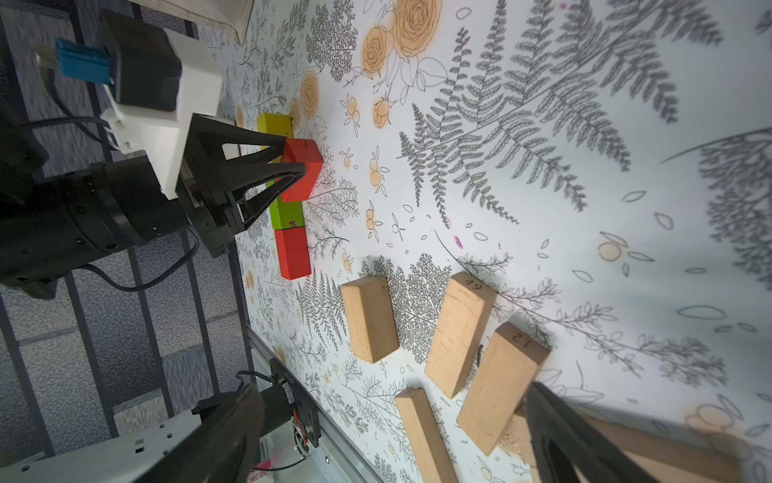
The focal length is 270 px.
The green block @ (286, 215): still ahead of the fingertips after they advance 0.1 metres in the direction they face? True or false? true
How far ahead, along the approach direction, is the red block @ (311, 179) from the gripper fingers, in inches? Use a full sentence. Along where the gripper points, the separation between its tips and the red block @ (311, 179) is 8.7 inches.
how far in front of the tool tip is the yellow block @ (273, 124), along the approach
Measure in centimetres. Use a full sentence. Moving straight along its axis, the tool tip reaches the level of the yellow block @ (273, 124) after 26.0 centimetres.
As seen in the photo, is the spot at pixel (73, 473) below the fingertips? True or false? True.
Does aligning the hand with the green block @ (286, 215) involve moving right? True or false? false
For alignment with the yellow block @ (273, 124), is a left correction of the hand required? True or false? true
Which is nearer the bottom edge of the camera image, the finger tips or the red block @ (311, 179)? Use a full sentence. The finger tips are nearer the bottom of the camera image than the red block @ (311, 179).
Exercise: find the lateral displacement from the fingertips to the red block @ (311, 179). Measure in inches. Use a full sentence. I need to move sideways to line up with the red block @ (311, 179), and the move is 3.4 inches to the left.
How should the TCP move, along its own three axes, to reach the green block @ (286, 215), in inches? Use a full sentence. Move the gripper 4.9 inches to the left, 1.1 inches down and 9.3 inches forward.
